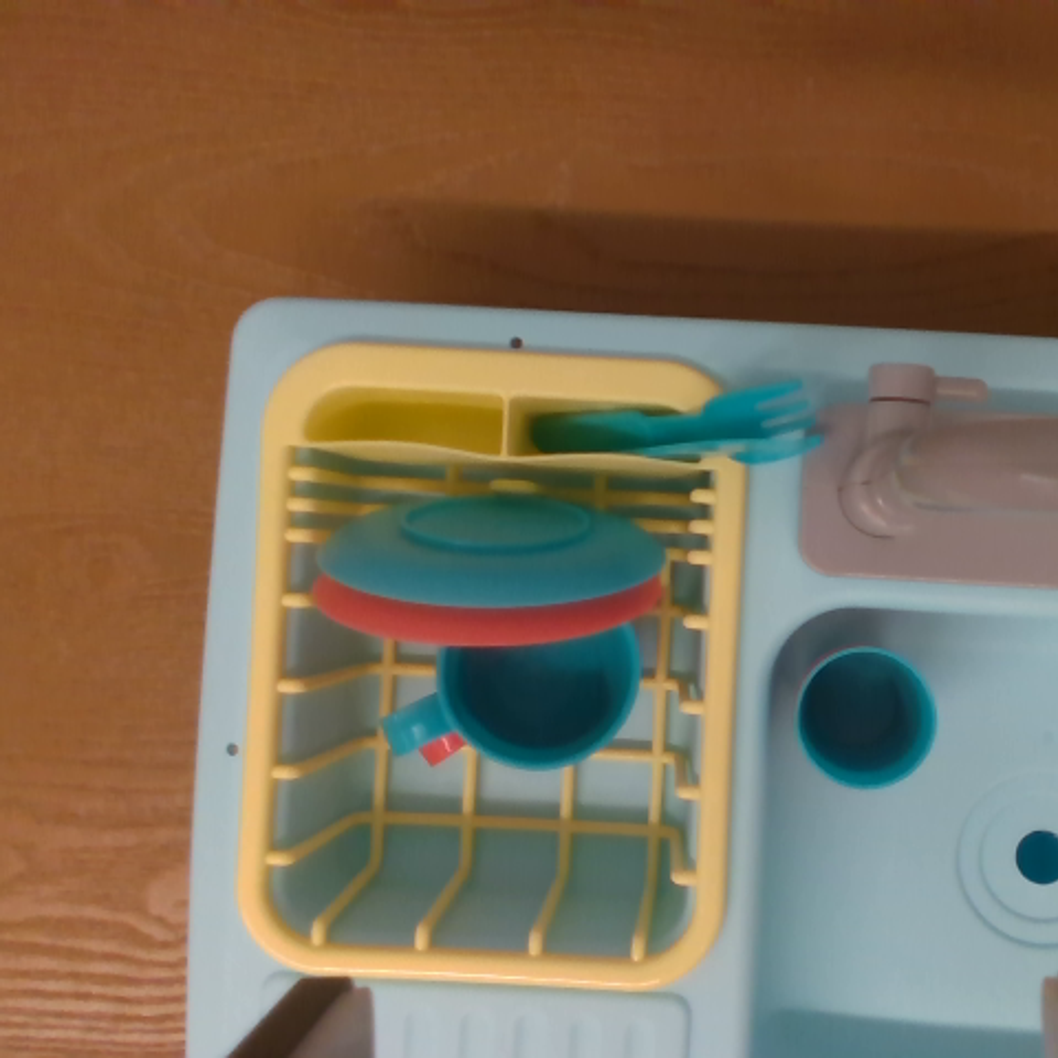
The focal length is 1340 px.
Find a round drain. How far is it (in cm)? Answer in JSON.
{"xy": [1045, 843], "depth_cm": 45.9}
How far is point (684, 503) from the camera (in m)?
0.412
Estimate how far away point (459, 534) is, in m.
0.370
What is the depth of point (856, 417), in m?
0.375
